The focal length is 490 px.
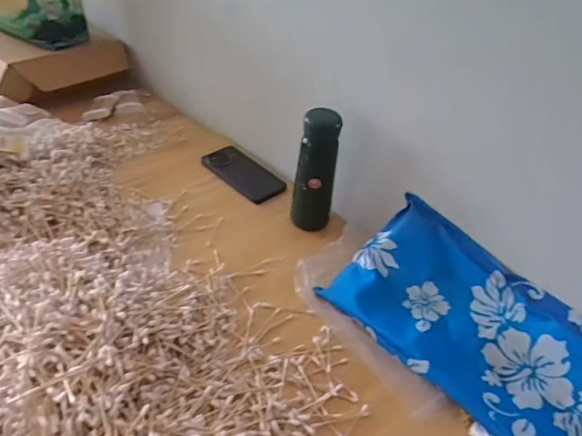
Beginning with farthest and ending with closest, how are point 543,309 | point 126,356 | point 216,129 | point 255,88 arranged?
point 216,129 → point 255,88 → point 543,309 → point 126,356

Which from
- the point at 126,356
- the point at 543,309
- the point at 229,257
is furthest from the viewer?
the point at 229,257

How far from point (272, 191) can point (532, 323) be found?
1.397 feet

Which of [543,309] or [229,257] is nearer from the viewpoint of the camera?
[543,309]

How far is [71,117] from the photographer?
1.006 metres

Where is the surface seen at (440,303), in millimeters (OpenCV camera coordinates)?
(188, 107, 618)

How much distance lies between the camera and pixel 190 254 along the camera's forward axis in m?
0.695

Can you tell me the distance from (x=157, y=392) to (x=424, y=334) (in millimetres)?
311

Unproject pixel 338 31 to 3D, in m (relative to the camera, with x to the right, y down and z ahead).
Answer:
(0.066, -0.254, 0.669)

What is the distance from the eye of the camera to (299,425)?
510mm

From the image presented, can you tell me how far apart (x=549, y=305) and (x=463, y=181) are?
0.564ft

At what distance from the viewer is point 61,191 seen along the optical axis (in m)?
0.717

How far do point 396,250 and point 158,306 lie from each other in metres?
0.309

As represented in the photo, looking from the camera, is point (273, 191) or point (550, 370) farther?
point (273, 191)

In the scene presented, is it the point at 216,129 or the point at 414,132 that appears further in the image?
the point at 216,129

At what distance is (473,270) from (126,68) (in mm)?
822

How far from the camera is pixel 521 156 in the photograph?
20.15 inches

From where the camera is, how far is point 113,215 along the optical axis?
72.5 cm

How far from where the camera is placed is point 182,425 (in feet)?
1.554

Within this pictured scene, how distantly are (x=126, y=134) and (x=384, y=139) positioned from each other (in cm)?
48.9

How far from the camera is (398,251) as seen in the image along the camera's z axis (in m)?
0.647

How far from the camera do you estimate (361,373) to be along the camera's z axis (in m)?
0.569

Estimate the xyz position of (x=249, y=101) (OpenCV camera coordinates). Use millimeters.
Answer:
(-70, -195, 822)
